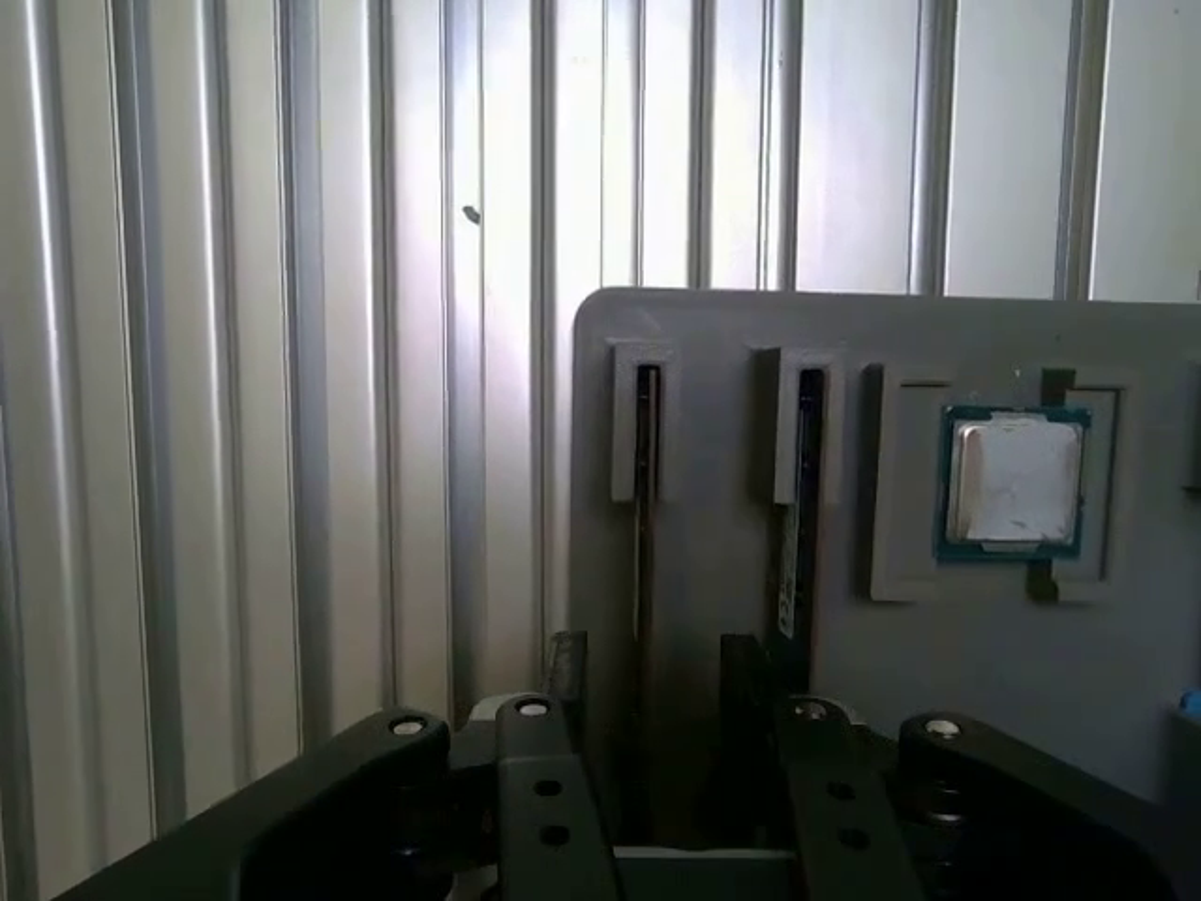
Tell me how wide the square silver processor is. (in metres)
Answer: 0.032 metres
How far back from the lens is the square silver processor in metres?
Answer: 0.176 metres
